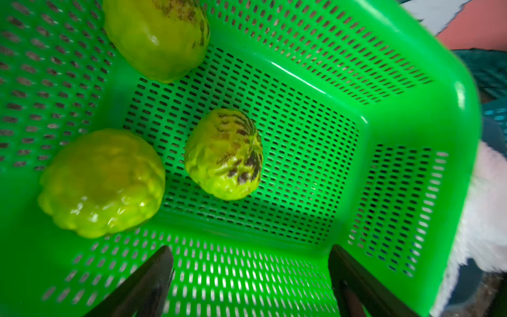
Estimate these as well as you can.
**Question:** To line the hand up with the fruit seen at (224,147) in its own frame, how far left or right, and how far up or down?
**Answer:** Left: 1.8 centimeters; up: 3.4 centimeters

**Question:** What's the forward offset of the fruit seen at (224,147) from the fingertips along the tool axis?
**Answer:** Around 5.6 centimeters

